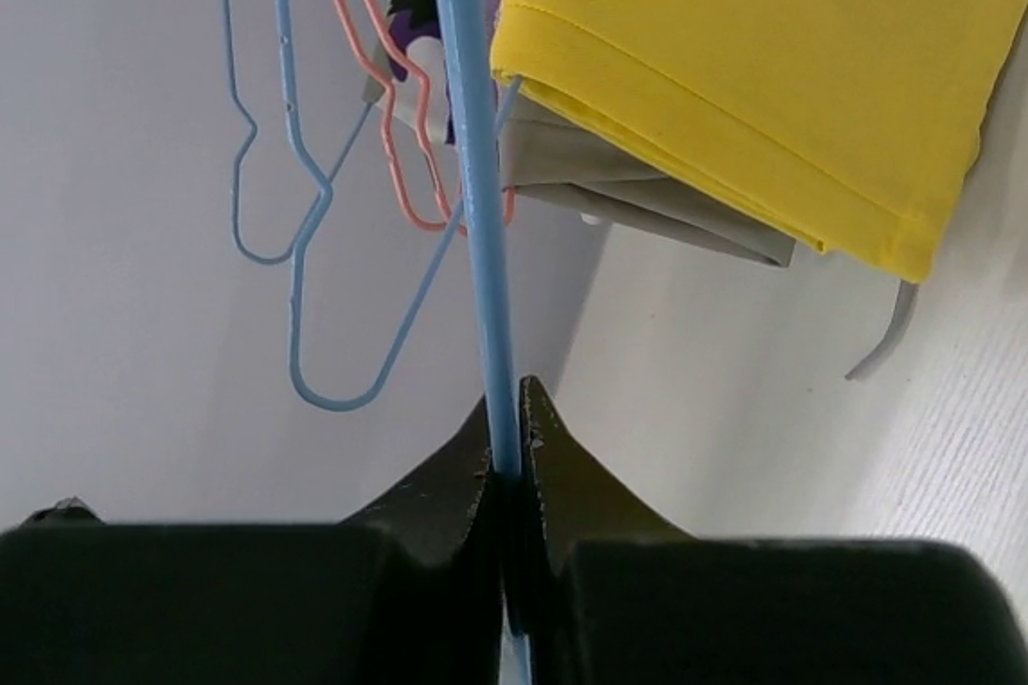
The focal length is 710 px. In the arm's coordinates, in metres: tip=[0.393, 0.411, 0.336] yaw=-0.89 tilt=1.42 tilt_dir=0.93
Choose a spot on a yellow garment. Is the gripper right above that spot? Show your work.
Yellow garment: at (782, 27)
Where the gripper would land: right of the image
Error right in the image ≈ -0.012 m
Error up in the image ≈ 0.177 m
Image right, in the arm's axes = (cos(yaw), sin(yaw)) = (cos(-0.89), sin(-0.89)) = (0.629, -0.777)
Image up, in the arm's axes = (-sin(yaw), cos(yaw)) = (0.777, 0.629)
Move = error right · image right + error up · image up = -0.012 · (0.629, -0.777) + 0.177 · (0.777, 0.629) = (0.130, 0.121) m
New position = tip + move = (0.393, 0.411) + (0.130, 0.121) = (0.523, 0.532) m
Length of the move = √(0.130² + 0.121²) = 0.178 m
Lined up (within 0.02 m)? 0.178 ≥ 0.02, so no
